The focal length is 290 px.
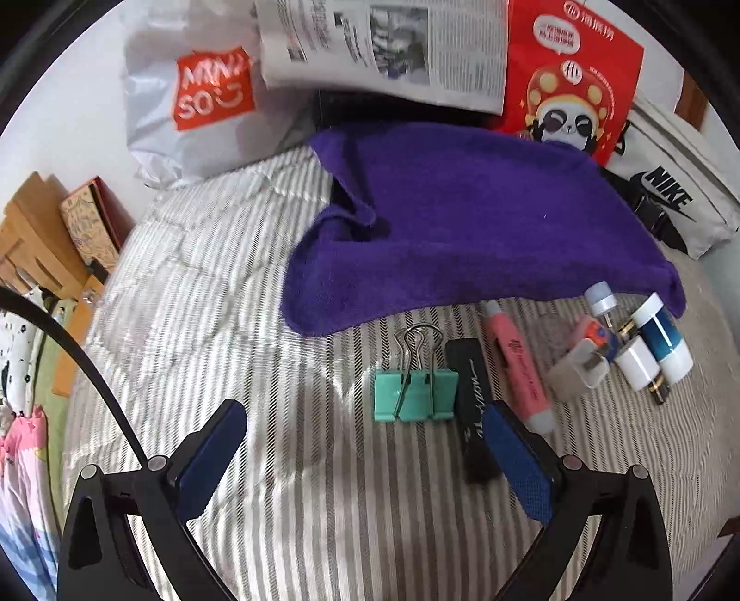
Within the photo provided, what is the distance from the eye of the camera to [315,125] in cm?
29.3

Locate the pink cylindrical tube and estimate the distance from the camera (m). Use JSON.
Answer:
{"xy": [521, 370], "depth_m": 0.140}

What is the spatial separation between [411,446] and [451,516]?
0.144 feet

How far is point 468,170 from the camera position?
253 mm

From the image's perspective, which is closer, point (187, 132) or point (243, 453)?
point (243, 453)

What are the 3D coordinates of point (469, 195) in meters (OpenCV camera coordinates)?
(0.096, -0.115, 0.230)

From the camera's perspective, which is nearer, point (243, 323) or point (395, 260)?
point (395, 260)

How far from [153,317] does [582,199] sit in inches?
17.93

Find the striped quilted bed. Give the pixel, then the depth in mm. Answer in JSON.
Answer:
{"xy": [222, 286], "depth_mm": 191}

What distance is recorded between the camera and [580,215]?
0.227 metres

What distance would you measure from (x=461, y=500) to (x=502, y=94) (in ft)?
1.262

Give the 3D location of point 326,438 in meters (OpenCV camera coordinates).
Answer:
(-0.019, 0.060, 0.137)

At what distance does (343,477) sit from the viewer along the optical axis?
0.126 meters

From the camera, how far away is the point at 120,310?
0.598 ft

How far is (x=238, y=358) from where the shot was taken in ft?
0.526

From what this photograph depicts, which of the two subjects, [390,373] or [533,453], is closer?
[533,453]

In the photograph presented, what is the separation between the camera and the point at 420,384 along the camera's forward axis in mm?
137

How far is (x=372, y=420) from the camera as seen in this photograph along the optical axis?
14.1 cm

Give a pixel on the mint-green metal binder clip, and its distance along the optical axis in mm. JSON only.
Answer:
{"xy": [415, 389], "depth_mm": 137}

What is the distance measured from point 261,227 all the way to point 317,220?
0.284 ft
